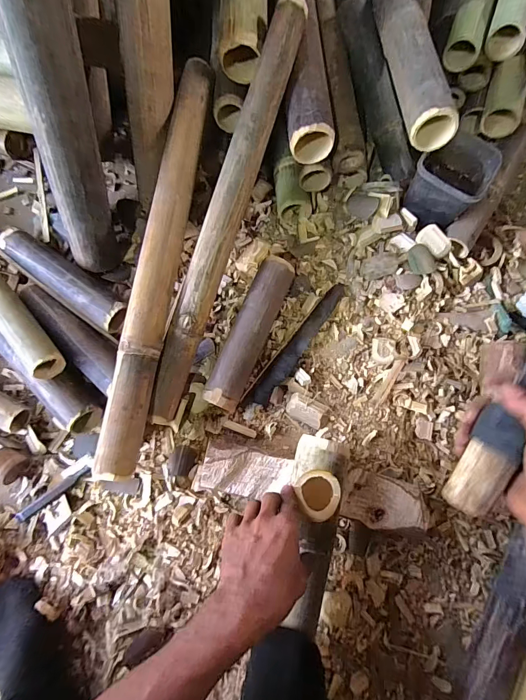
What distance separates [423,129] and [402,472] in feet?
1.658

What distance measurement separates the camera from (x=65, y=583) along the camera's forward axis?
524 mm

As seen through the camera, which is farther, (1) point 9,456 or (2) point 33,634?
(1) point 9,456

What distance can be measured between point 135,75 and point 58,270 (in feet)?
1.039

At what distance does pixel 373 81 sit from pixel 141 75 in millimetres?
385

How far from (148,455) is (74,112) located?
490 mm

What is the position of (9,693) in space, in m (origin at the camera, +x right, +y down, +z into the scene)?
(-0.318, 0.432, 0.453)

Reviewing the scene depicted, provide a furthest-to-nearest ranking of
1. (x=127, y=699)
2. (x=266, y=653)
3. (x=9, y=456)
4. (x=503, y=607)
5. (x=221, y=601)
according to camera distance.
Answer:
(x=9, y=456), (x=503, y=607), (x=266, y=653), (x=221, y=601), (x=127, y=699)

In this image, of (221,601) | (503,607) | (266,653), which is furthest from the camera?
(503,607)

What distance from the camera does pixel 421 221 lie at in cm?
65.2

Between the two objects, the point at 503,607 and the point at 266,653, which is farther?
the point at 503,607

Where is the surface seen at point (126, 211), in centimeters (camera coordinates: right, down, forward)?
(-25.6, -25.9, 68.0)

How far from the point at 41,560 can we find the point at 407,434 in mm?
592

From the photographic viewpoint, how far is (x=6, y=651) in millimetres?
477

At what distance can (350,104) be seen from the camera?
0.603 m

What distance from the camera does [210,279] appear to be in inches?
21.44

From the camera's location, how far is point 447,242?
620mm

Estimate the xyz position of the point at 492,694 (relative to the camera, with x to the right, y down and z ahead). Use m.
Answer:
(0.285, 0.428, 0.439)

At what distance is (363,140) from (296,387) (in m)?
0.464

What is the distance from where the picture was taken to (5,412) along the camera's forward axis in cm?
57.1

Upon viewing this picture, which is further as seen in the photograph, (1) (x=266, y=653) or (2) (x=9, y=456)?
(2) (x=9, y=456)

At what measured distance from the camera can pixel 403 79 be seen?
1.702 ft

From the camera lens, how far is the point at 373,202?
2.195 feet
